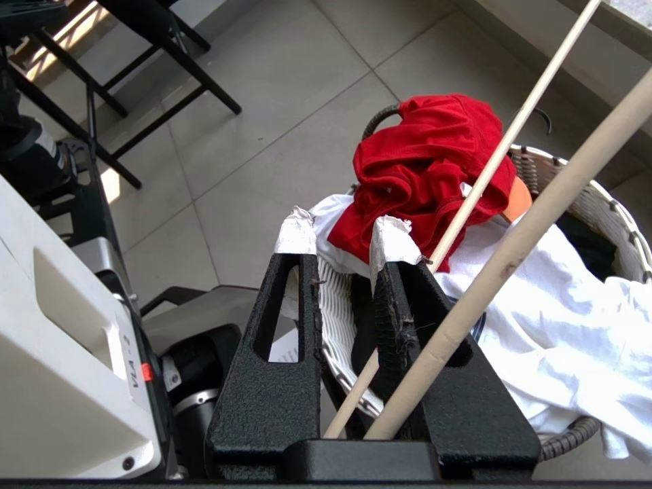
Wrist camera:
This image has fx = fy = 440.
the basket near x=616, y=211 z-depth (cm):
44.9
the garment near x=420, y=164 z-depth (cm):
49.0
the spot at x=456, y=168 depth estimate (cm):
46.2
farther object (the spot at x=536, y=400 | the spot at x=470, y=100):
spot at x=470, y=100
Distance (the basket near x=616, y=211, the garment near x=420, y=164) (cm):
19.6
